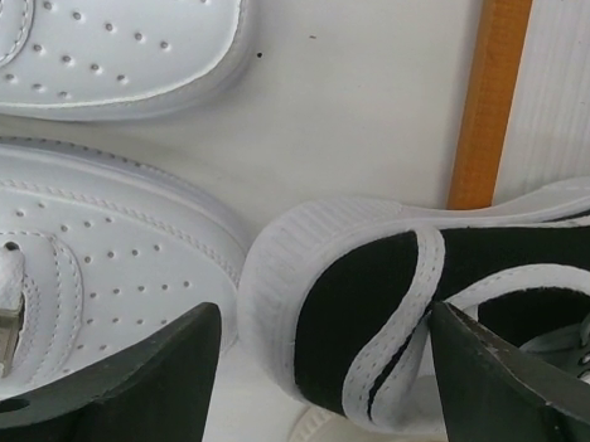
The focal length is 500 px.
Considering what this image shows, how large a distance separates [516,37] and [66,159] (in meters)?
0.19

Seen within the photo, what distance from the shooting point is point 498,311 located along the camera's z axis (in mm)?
175

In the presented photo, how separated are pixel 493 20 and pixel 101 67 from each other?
0.514ft

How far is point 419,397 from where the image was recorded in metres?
0.14

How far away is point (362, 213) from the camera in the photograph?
177 millimetres

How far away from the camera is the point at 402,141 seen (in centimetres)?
23.5

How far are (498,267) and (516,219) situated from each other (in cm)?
4.4

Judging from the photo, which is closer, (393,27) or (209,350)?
(209,350)

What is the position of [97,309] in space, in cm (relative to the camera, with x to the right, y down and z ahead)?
(-6.2, 2.8, 15.8)

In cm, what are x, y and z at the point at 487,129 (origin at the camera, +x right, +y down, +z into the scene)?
(8.8, -4.2, 22.1)

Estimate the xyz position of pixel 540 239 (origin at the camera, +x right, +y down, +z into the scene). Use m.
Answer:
(0.084, 0.006, 0.163)

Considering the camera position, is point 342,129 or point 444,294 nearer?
point 444,294

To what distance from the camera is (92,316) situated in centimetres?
15.8

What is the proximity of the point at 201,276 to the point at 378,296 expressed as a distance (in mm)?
66

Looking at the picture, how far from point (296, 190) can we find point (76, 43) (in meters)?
0.11

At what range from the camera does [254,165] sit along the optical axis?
0.727 ft

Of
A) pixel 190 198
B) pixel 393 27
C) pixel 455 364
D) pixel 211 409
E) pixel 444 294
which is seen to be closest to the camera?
pixel 455 364

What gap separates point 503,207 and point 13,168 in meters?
0.19

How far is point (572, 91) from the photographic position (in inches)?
9.63

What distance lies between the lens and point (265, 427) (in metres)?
0.26

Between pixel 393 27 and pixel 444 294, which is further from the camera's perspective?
pixel 393 27

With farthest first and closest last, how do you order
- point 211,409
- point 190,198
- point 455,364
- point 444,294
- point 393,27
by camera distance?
point 211,409 → point 393,27 → point 190,198 → point 444,294 → point 455,364

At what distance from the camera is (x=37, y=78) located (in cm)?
14.3
